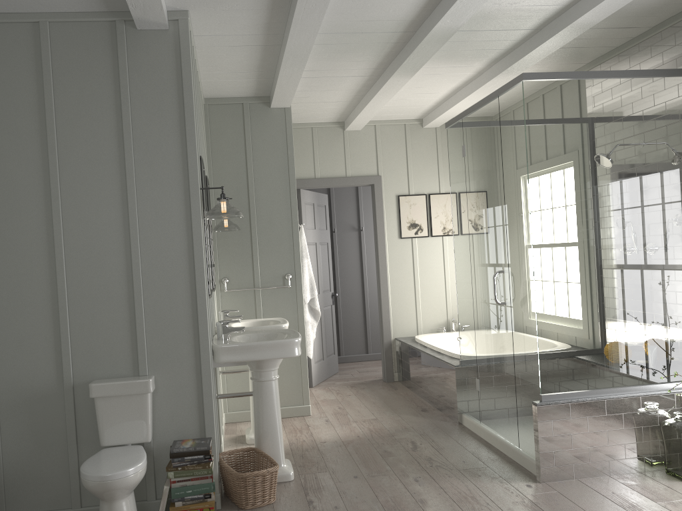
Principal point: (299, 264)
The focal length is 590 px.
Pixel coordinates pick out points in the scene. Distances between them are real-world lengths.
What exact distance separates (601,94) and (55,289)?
10.8 feet

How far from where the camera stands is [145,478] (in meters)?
3.25

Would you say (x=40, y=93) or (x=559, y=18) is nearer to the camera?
(x=40, y=93)

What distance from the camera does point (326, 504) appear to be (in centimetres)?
327

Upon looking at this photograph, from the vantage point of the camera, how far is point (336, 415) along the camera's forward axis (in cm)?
508

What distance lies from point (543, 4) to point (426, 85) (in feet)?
5.23

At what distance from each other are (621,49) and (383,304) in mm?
3137

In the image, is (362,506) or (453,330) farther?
(453,330)

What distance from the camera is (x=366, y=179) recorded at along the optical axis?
6.20 m

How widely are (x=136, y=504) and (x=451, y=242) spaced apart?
4.30 metres

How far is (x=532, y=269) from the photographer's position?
3.42 meters

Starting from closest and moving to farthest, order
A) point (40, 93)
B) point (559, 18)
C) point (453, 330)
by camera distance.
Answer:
point (40, 93)
point (559, 18)
point (453, 330)

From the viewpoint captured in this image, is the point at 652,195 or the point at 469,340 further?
the point at 469,340

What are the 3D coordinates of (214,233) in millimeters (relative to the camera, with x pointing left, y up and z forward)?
(731, 263, 5022)

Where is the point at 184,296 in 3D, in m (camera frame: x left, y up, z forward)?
(0.64, -0.18, 3.27)

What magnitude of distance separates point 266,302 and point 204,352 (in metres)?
1.84

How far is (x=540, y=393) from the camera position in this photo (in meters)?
3.42

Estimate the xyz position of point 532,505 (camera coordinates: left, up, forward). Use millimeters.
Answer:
(-1223, -1268, 3098)

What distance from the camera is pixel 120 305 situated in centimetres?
323

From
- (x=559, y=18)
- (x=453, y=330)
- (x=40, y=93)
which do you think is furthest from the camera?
(x=453, y=330)

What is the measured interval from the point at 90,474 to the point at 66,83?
203 cm

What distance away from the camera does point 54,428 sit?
126 inches

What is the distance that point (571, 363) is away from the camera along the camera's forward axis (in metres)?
3.44
